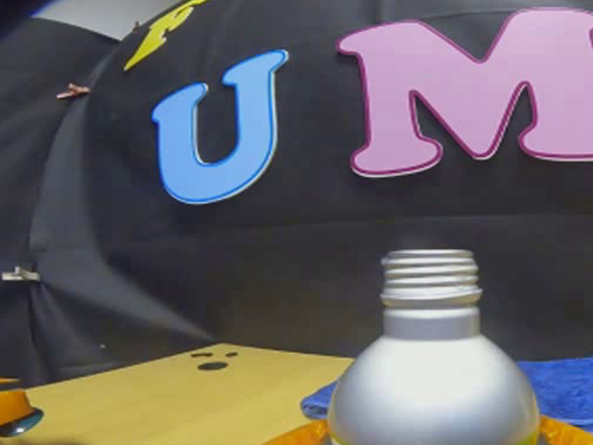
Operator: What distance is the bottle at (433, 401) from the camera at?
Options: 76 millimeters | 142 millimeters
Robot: 76 millimeters
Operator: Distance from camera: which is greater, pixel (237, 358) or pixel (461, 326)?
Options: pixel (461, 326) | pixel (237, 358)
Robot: pixel (237, 358)
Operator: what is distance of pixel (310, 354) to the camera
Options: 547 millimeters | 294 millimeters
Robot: 547 millimeters
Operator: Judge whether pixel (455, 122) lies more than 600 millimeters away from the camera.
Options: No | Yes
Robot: No
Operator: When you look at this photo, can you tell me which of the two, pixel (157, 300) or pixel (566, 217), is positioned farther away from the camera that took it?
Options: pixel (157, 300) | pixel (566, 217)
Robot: pixel (157, 300)
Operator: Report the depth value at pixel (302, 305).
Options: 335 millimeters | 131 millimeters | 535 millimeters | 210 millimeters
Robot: 535 millimeters
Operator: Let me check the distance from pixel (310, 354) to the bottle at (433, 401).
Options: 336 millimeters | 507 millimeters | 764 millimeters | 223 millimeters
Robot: 507 millimeters
